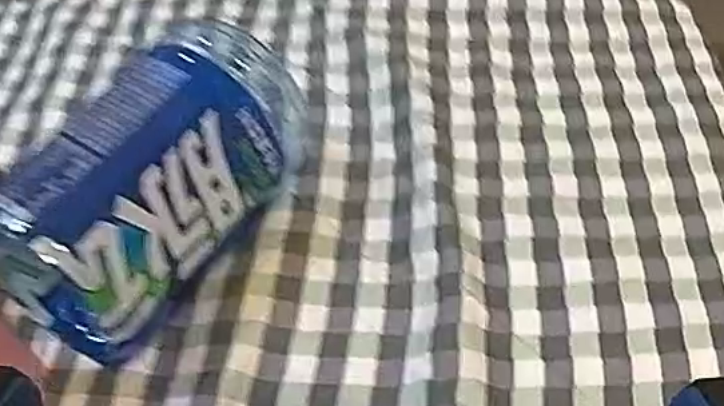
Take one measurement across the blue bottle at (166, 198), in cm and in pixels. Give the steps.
Physical size ≈ 6.6 cm
Opposite edges: (75, 110), (223, 253)
Size in pixels = √((223 - 75)² + (253 - 110)²) = 206 px
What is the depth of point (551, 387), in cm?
24.0
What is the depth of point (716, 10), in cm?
72.5
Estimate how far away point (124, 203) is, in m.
0.231
